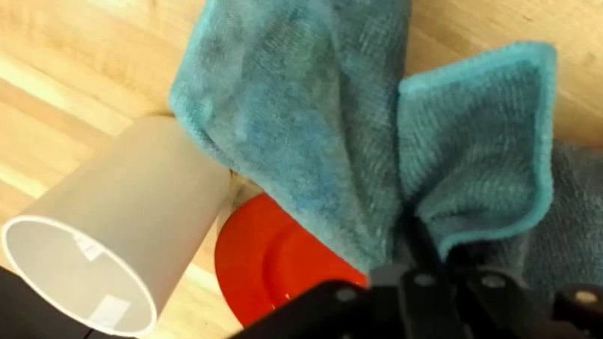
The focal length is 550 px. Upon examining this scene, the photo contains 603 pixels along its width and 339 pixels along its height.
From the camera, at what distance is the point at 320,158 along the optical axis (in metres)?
0.164

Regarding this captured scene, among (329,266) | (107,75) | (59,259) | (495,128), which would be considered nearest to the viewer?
(495,128)

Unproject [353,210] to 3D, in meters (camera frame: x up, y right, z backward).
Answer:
(-0.012, 0.015, -0.161)

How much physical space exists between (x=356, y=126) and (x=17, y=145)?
15.57 inches

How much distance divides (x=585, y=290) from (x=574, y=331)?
24 millimetres

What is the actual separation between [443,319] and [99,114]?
0.352 m

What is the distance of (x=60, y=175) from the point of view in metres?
0.469

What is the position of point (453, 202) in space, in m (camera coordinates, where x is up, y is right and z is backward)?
(-0.009, 0.042, -0.150)

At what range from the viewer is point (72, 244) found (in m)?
0.357

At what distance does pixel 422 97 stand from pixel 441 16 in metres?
0.129

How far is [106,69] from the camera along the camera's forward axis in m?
0.371

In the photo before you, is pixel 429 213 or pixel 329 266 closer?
pixel 429 213

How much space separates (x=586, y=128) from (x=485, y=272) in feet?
0.578

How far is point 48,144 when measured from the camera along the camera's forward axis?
0.449 meters

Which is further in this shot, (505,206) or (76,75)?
(76,75)

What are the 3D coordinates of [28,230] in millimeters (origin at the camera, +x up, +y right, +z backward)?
(-35, -153, -316)

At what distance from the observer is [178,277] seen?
328 mm

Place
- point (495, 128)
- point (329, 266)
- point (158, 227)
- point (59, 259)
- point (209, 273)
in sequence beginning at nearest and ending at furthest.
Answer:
1. point (495, 128)
2. point (158, 227)
3. point (59, 259)
4. point (329, 266)
5. point (209, 273)

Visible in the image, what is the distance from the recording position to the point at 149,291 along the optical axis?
29.4 centimetres

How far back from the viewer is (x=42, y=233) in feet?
1.089

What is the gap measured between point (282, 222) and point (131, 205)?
0.111 meters

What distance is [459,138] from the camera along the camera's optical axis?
147 millimetres

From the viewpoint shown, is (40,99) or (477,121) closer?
(477,121)
